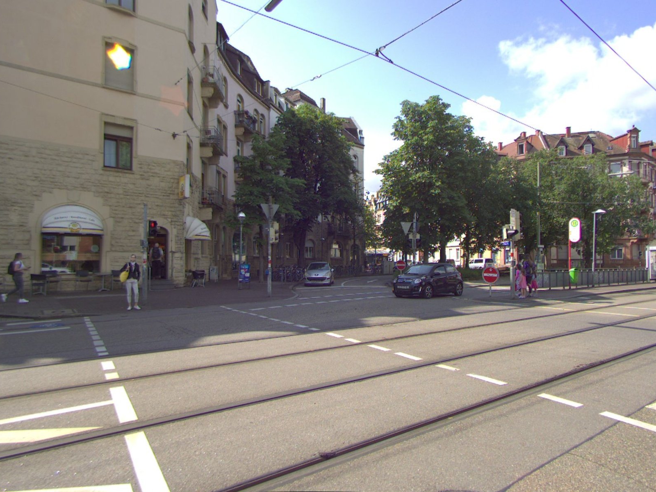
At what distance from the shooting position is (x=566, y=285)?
21.0 metres

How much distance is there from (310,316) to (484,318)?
4.36 m

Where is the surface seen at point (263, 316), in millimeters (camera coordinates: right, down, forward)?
(-1688, 1774, 10485)

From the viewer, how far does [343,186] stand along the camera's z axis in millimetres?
32531

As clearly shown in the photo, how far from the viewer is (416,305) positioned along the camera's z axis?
42.4ft

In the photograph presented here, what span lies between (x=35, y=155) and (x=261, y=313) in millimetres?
12019

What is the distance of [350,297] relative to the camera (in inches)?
617

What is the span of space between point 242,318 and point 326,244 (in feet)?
123

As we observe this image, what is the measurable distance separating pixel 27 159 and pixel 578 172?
46.4 m

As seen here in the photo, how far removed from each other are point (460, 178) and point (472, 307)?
19.9 meters

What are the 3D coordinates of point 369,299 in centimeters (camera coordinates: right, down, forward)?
(149, 188, 1478)

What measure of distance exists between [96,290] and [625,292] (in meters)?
22.9

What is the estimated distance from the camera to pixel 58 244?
18893 mm

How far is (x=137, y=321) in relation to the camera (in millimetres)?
9875

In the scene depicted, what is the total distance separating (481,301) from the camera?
1418 centimetres

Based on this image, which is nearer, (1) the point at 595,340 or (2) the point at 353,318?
(1) the point at 595,340

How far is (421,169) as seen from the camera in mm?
28696

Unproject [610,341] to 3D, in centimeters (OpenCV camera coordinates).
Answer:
(503, 164, 738)

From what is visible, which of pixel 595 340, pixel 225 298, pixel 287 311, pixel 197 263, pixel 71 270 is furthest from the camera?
pixel 197 263

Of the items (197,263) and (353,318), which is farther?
(197,263)

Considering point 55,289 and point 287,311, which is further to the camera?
point 55,289

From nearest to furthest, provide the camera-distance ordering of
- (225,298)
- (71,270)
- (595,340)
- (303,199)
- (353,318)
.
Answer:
(595,340) → (353,318) → (225,298) → (71,270) → (303,199)

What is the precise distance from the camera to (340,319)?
32.2 ft
